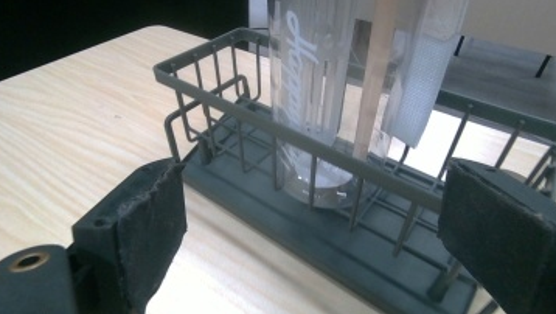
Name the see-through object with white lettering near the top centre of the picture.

A clear drinking container

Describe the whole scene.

A dark wire rack sits on a light wood-grain table, with a clear container printed with white lettering standing inside it. A wooden stick and a pale textured item are also visible near the container. Two dark gripper jaws are open on either side in the foreground.

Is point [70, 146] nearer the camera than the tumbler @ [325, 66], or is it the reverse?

the tumbler @ [325, 66]

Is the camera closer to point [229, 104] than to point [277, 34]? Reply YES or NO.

NO

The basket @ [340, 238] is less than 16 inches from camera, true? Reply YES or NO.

YES

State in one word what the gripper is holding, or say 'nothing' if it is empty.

Nothing

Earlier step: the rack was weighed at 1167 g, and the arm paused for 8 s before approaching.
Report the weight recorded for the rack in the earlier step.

The rack was weighed at 1167 g.

